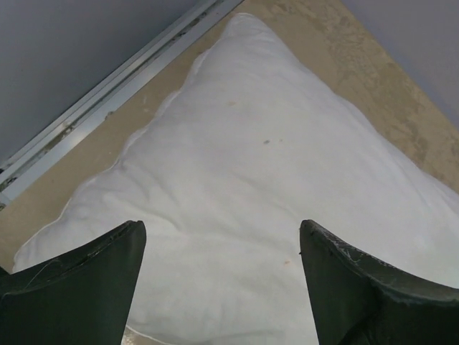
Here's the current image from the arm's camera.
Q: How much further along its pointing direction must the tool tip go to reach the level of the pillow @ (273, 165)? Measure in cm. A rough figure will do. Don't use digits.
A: Thirteen centimetres
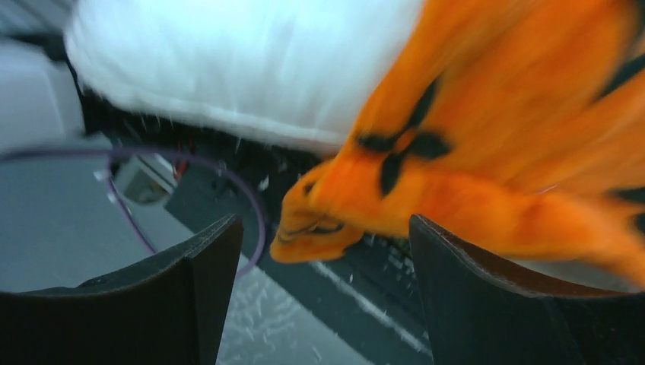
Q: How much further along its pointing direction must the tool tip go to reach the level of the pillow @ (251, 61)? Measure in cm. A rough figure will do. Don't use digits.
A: Seven centimetres
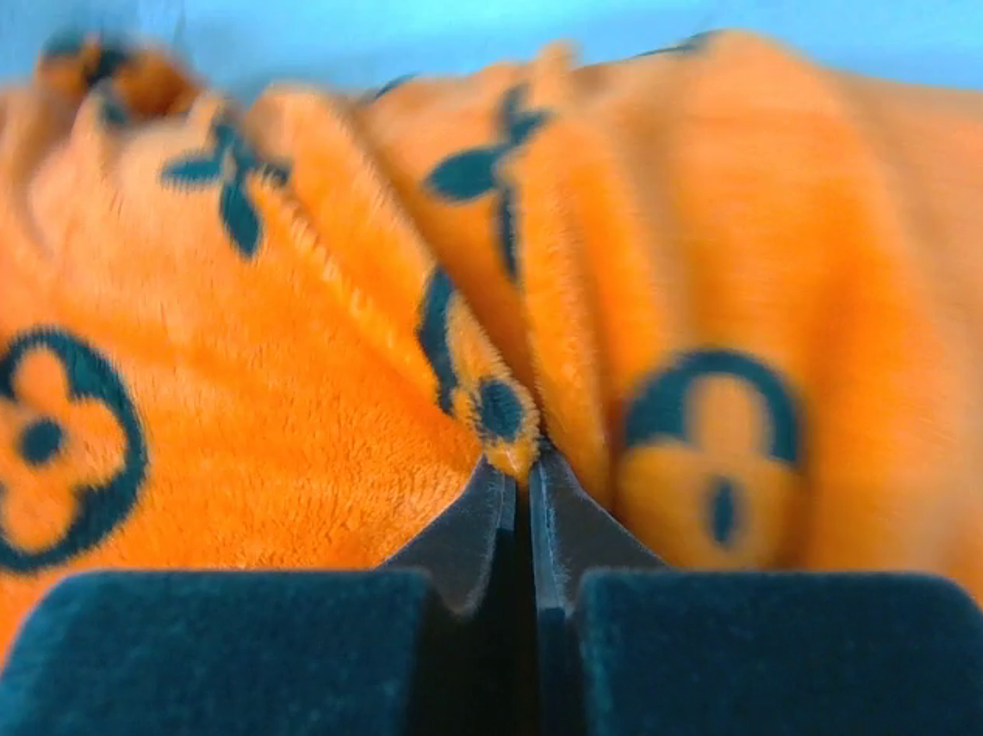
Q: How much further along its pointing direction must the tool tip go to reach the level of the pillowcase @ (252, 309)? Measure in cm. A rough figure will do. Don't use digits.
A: Three centimetres
